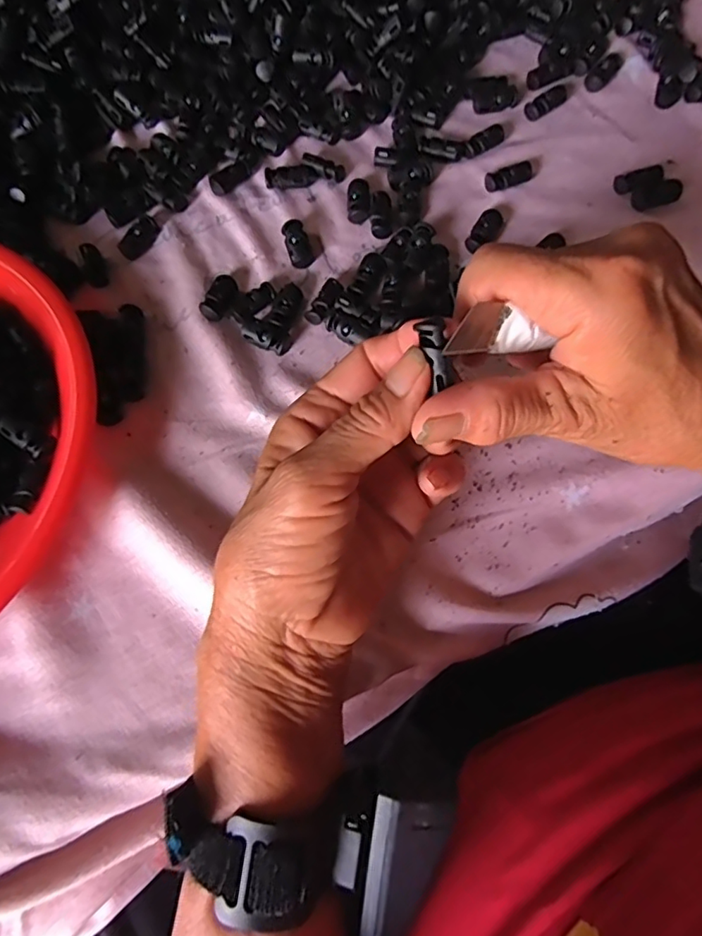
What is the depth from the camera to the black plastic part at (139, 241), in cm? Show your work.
Opposite edges: (156, 218), (123, 256)
Physical size across the view ≈ 3.0 cm
Apparent size = √((156 − 123)² + (256 − 218)²) = 50 px
Focal length ≈ 540 px
Distance = focal length × physical size / apparent size = 540 × 3.0 / 50 = 32.4 cm
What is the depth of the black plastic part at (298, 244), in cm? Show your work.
Opposite edges: (289, 219), (306, 268)
Physical size across the view ≈ 3.1 cm
Apparent size = √((306 − 289)² + (268 − 219)²) = 52 px
Distance = focal length × physical size / apparent size = 540 × 3.1 / 52 = 32.2 cm
